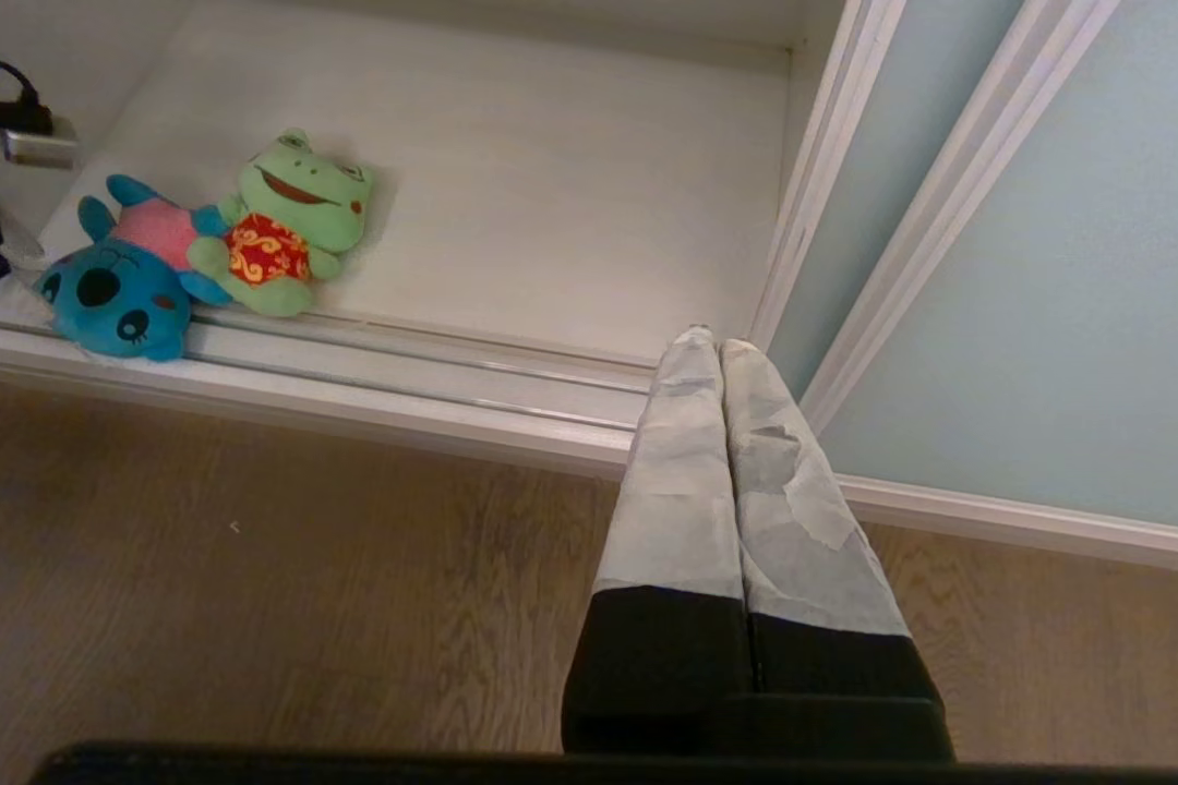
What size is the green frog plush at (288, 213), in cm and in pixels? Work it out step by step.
Actual size ~ 17.1 cm
Opposite edges: (229, 295), (328, 159)
Size in the image = sqrt((328 - 229)**2 + (295 - 159)**2) = 168 px
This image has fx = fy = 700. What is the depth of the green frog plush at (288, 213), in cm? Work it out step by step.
Distance = focal length * actual size / size in the image = 700 * 17.1 / 168 = 71.3 cm
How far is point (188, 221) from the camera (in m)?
0.705
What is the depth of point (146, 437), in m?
0.766
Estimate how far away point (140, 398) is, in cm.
77.1
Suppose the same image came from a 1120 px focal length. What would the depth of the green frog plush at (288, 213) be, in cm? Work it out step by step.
Distance = focal length * actual size / size in the image = 1120 * 17.1 / 168 = 114.0 cm
